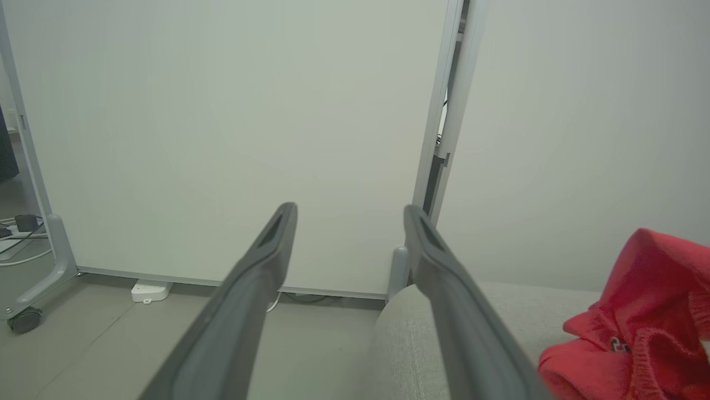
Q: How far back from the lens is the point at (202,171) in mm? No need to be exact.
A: 663 mm.
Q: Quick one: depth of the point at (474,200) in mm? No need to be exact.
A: 680 mm.
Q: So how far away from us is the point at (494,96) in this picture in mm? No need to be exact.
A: 588 mm.
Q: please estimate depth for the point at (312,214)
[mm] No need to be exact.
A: 702 mm.
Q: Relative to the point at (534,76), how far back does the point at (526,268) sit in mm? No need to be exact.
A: 184 mm.
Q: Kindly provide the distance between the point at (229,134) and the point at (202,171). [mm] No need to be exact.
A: 120 mm.
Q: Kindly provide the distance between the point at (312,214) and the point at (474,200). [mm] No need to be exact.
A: 413 mm.
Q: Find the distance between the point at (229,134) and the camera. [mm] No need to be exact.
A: 629 mm.
